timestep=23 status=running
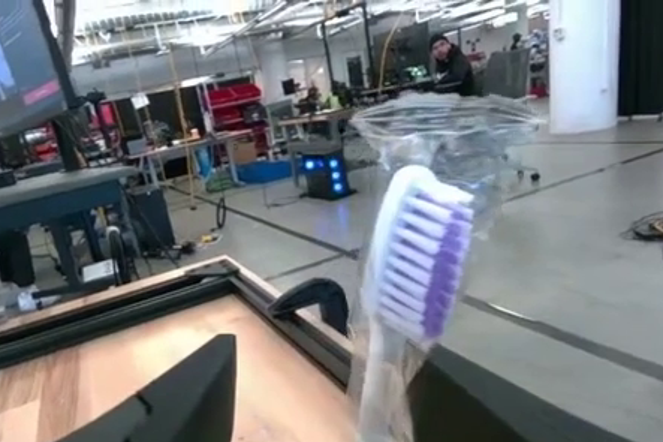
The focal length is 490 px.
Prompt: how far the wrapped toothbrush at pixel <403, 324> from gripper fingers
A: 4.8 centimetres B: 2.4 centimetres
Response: B: 2.4 centimetres

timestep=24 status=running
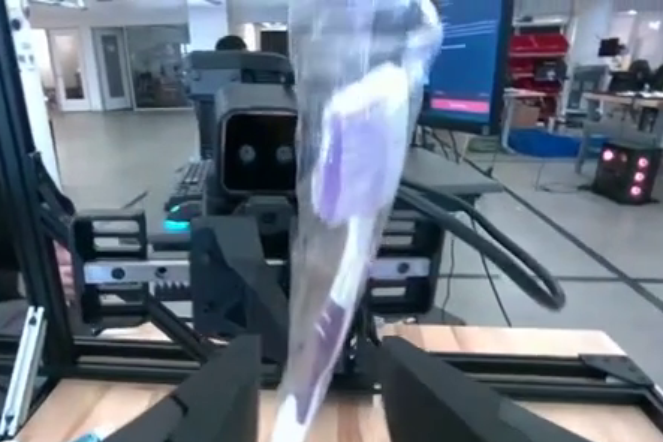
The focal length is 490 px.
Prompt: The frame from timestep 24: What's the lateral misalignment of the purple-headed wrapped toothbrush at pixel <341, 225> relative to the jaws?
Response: right by 0.3 centimetres

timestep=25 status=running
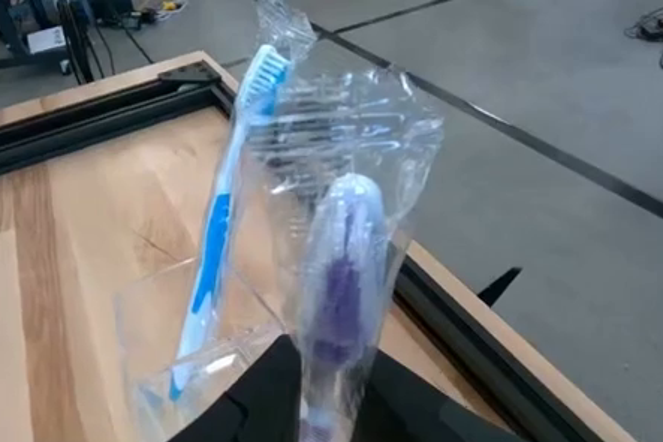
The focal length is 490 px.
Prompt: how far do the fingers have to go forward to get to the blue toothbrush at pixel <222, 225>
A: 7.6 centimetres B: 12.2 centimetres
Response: B: 12.2 centimetres

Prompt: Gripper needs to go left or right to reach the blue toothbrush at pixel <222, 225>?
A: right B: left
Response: B: left

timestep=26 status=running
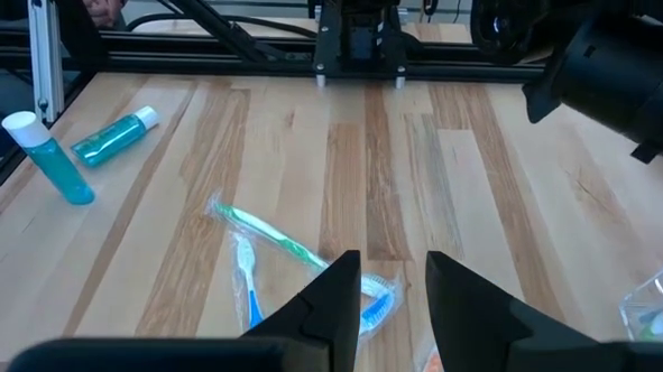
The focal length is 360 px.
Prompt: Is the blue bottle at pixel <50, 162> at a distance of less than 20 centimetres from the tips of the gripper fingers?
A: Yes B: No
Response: B: No

